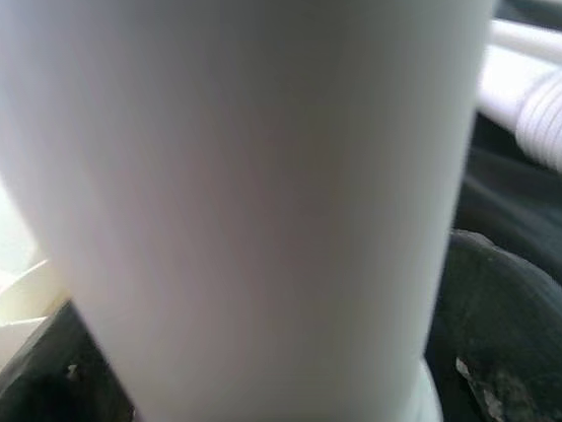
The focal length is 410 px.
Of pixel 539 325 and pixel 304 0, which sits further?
pixel 539 325

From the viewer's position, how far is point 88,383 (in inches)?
2.42

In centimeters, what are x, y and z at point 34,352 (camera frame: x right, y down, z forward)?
(-3.7, 2.1, 5.9)

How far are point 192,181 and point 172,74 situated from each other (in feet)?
0.04

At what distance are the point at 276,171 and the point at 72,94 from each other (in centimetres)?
2.4

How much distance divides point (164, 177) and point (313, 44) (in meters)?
0.02

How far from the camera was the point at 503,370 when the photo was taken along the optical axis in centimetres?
6.5

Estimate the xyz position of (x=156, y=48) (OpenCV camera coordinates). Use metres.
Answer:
(-0.013, -0.016, 0.041)

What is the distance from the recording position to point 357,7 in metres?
0.04

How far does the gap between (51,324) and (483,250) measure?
72 millimetres

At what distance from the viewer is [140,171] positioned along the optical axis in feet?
0.15

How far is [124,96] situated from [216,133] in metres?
0.01

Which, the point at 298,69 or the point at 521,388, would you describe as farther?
the point at 521,388

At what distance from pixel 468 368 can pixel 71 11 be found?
77 mm

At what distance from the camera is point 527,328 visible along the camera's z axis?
63 mm

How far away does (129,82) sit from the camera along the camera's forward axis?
0.04 m

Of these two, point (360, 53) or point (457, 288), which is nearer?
point (360, 53)

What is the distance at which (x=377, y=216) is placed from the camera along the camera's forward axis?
49 mm

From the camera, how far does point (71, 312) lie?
65mm

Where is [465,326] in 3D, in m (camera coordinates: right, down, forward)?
(0.032, 0.020, 0.072)

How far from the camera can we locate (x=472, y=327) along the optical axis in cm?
7.1
